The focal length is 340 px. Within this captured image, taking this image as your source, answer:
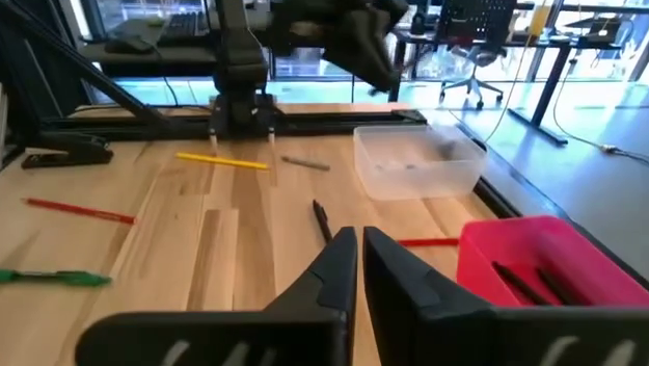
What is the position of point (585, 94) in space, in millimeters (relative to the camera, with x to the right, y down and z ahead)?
(2986, -1018, 3757)

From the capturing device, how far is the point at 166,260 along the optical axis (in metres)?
0.380

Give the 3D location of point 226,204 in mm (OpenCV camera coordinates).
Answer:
(-136, 30, 471)

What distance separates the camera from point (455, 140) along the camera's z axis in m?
0.572

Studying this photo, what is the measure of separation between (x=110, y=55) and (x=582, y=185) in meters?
2.595

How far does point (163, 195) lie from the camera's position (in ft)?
1.573

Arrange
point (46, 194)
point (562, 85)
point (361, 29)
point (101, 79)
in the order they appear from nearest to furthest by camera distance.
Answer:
point (361, 29) → point (46, 194) → point (101, 79) → point (562, 85)

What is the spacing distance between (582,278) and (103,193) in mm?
602

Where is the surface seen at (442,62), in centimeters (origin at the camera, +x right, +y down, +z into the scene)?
(123.6, -125.2, 347.5)

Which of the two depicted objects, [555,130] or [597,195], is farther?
[555,130]

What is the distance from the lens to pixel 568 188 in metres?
2.104

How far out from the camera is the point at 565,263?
0.361 meters

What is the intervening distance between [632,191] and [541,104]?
3.529 ft

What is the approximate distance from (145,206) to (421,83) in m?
3.536

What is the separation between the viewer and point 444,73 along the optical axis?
3528 millimetres

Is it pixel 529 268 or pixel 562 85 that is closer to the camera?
pixel 529 268

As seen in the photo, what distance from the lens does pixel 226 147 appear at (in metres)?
0.610

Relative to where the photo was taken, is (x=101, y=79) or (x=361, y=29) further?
(x=101, y=79)

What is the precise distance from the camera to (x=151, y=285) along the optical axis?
0.351m

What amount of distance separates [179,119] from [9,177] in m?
0.269

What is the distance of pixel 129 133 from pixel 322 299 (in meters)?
0.656

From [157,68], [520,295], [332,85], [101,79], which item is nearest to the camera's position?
[520,295]

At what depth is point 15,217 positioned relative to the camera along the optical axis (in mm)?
426
